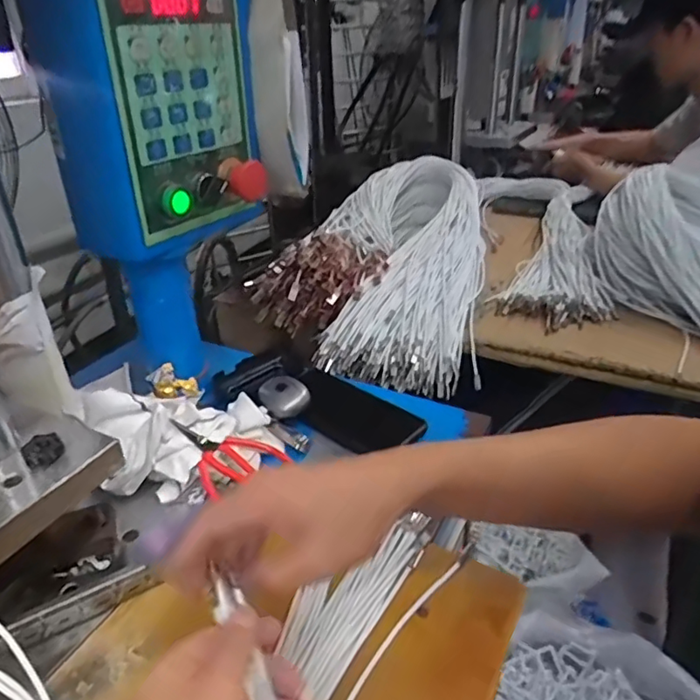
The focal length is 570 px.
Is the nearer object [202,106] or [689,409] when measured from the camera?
[202,106]

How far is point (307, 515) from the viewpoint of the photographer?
1.087ft

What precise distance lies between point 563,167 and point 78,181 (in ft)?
3.65

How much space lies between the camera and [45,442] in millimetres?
378

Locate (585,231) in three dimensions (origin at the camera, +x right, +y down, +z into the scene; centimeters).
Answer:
(41.9, -21.1, 101.6)

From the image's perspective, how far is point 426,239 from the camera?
33.97 inches

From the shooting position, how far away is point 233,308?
1834 millimetres

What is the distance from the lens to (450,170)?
3.289 feet

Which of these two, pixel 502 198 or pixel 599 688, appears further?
pixel 502 198

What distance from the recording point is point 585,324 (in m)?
0.81

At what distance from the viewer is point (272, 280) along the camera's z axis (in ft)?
2.89

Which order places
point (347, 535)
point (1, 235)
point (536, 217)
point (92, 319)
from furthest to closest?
point (92, 319) > point (536, 217) > point (1, 235) > point (347, 535)

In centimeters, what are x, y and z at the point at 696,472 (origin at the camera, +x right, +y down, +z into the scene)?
(22.7, 8.0, 37.3)

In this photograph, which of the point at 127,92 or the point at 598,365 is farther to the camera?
the point at 598,365

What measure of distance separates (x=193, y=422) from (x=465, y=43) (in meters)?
1.03

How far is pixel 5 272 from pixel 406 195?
30.11 inches

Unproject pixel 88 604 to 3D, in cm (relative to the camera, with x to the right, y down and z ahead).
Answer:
(-18.9, 18.4, 41.2)

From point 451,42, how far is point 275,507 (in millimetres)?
1148

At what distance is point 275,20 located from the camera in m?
0.51

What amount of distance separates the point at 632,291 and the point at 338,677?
0.71 meters

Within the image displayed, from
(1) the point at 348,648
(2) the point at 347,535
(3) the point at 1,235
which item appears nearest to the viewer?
(2) the point at 347,535

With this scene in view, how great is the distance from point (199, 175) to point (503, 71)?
1050mm

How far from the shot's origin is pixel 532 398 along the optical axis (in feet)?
2.46
